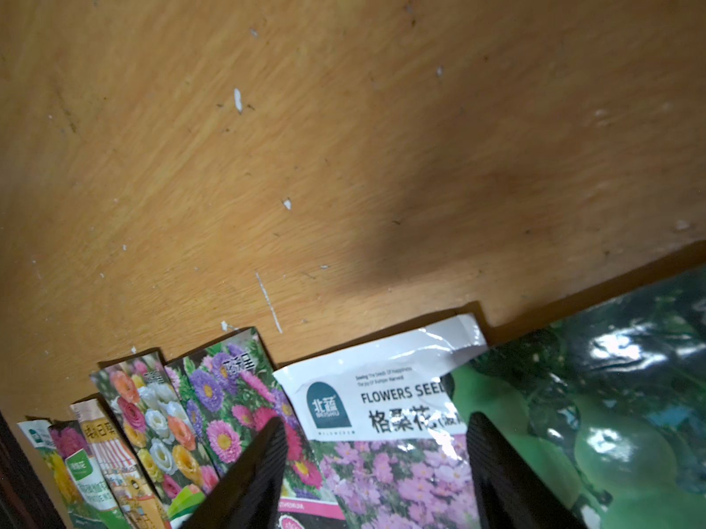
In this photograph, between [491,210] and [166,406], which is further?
[166,406]

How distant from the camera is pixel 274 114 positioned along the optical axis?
0.122 metres

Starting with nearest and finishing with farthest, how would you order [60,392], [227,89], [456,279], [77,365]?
[456,279] → [227,89] → [77,365] → [60,392]

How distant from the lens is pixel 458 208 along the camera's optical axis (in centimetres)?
9.7

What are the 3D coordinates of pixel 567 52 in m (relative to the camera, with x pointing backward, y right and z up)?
(-0.074, 0.056, 0.052)

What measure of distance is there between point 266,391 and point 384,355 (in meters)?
0.082

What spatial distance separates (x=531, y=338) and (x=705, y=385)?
0.043 metres

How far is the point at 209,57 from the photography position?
0.130 meters

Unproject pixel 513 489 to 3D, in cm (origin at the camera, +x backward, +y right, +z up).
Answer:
(-6.0, 3.4, -4.4)

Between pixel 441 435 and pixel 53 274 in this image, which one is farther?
pixel 53 274

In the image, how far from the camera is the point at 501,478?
0.065 metres

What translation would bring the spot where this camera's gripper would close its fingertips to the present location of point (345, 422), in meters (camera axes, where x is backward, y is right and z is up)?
(-0.050, -0.009, -0.022)

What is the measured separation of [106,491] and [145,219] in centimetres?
37.6

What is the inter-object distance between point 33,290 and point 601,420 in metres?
0.444

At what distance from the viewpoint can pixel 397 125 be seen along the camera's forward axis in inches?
3.92

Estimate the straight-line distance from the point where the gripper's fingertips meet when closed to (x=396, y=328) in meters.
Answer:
0.038

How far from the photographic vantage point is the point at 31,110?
0.703 ft

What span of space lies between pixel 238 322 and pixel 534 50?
6.64 inches

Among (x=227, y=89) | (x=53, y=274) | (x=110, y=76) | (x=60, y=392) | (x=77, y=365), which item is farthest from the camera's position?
(x=60, y=392)

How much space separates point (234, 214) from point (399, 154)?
0.288 feet

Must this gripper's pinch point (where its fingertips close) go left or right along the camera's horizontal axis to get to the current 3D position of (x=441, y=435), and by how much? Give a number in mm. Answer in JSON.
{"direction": "right", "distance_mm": 31}

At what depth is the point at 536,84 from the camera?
0.259ft

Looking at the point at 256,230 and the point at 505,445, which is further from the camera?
the point at 256,230

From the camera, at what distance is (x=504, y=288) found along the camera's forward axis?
0.318 feet

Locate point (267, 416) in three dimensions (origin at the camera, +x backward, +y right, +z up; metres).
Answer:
(-0.177, -0.050, -0.083)

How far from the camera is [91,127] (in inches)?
7.34

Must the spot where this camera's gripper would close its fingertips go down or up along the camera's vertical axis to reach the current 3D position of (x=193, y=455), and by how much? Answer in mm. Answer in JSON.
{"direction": "down", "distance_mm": 88}
